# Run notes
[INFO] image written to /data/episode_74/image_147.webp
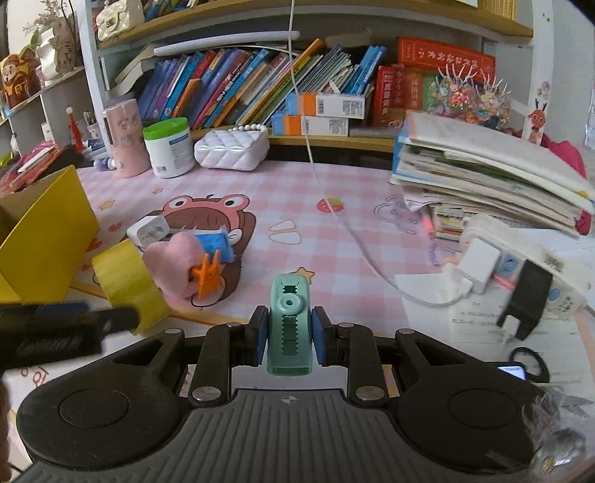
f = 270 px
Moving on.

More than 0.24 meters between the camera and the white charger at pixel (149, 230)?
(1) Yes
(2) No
1
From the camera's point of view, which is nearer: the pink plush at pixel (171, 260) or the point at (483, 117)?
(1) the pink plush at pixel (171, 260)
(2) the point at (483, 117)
1
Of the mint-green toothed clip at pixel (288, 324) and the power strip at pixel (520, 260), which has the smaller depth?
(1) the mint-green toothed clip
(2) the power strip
1
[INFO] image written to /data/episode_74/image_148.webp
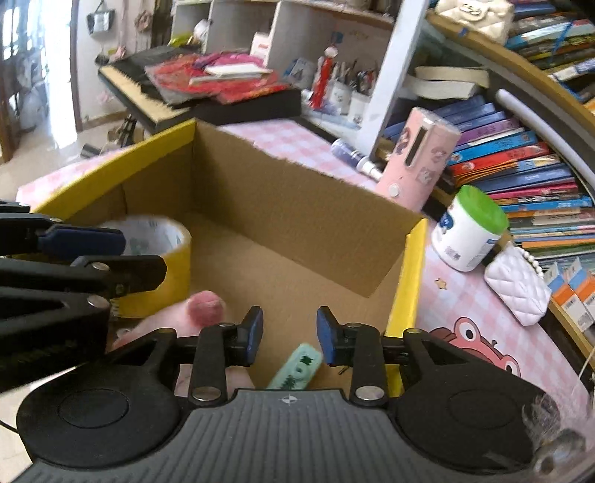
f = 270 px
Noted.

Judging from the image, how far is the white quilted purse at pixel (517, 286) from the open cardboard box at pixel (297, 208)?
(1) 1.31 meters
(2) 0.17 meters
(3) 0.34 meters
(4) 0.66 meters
3
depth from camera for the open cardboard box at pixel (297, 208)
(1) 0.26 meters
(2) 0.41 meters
1
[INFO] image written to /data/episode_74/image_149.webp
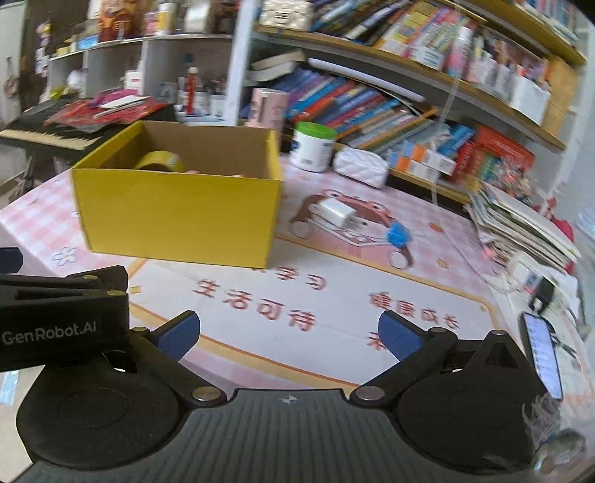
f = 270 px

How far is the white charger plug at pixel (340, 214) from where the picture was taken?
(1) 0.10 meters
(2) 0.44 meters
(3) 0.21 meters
2
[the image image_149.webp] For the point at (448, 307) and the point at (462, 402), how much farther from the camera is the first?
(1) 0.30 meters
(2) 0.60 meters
1
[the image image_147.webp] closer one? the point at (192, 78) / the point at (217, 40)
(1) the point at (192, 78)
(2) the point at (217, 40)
2
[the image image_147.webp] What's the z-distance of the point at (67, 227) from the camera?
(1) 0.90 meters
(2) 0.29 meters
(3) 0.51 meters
2
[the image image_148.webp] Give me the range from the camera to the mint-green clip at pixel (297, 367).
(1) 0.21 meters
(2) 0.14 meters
1
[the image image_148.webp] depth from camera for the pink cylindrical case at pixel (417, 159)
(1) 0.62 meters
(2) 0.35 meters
2
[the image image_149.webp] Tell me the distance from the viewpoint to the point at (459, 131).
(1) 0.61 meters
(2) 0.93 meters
1
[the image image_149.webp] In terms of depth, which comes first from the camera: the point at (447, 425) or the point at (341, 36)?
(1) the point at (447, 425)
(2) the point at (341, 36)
1
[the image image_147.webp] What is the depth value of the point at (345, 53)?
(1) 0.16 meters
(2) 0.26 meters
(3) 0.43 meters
3
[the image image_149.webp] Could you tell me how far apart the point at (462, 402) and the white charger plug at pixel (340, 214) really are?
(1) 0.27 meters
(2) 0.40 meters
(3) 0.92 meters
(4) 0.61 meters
2
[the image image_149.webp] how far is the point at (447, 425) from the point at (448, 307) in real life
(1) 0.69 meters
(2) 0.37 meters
2
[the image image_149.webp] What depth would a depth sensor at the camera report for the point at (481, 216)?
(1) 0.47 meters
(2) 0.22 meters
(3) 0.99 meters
1
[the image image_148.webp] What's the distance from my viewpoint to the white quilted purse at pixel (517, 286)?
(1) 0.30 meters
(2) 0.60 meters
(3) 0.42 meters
1
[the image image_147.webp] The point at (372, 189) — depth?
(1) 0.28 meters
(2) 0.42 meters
2
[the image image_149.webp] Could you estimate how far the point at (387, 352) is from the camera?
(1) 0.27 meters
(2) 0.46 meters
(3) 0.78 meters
1
